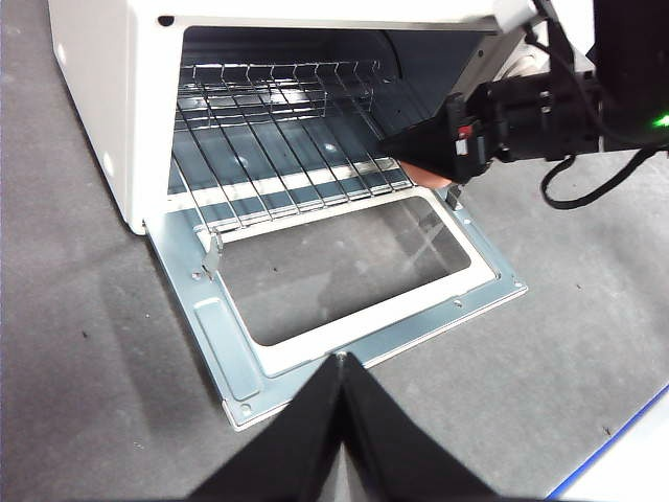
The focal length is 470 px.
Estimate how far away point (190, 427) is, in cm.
31.0
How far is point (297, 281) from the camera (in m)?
0.406
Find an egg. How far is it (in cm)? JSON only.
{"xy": [423, 174], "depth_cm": 42.4}
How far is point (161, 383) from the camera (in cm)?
31.9
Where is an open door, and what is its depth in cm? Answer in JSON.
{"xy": [345, 283], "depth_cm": 42.3}
